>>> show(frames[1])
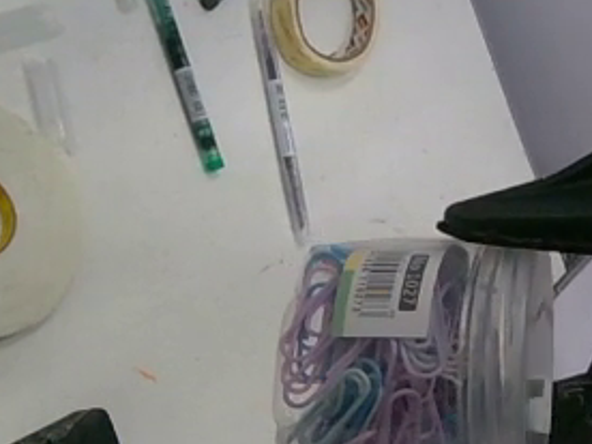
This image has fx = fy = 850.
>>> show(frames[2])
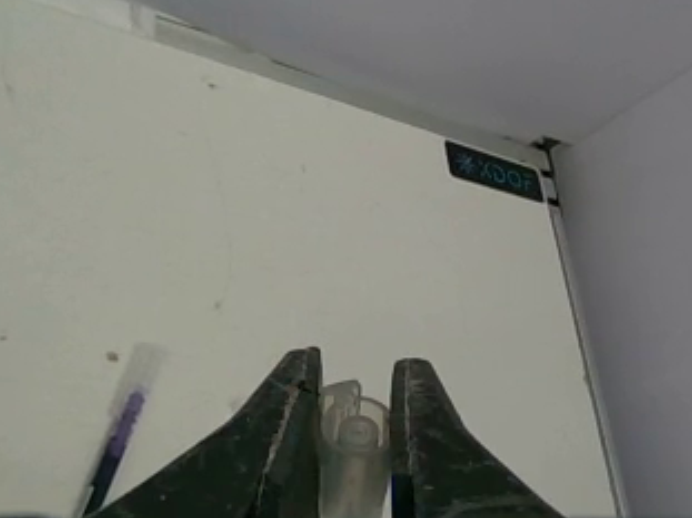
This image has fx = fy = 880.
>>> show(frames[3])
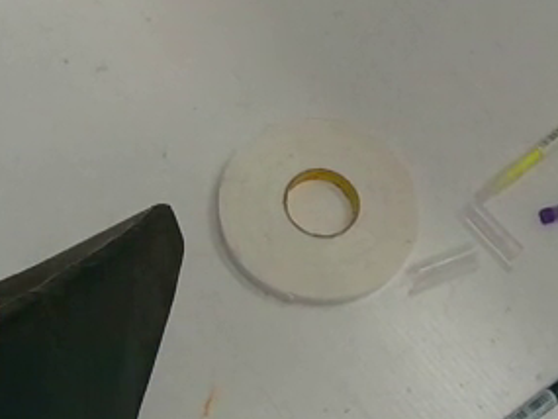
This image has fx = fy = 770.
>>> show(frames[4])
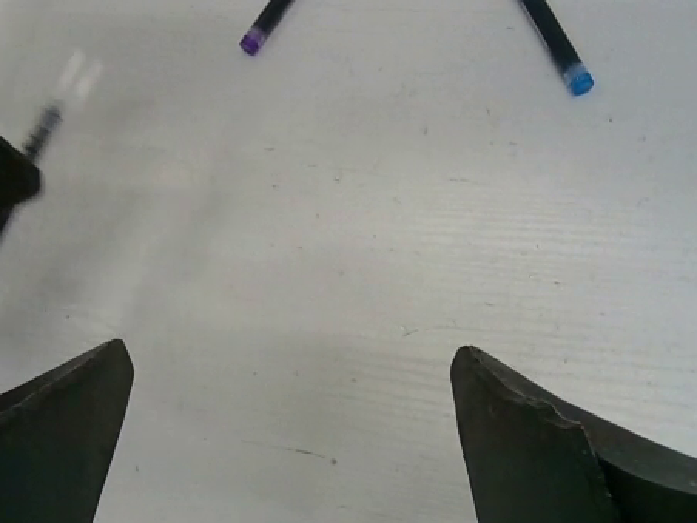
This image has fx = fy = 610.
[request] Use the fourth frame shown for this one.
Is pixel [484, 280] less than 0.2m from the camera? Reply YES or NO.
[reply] NO
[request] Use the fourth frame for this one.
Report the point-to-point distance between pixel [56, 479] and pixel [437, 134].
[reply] 0.234m
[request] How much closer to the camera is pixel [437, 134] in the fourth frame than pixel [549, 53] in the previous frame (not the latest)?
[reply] 0.211m
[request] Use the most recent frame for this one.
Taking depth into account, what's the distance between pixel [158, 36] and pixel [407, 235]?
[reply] 0.195m
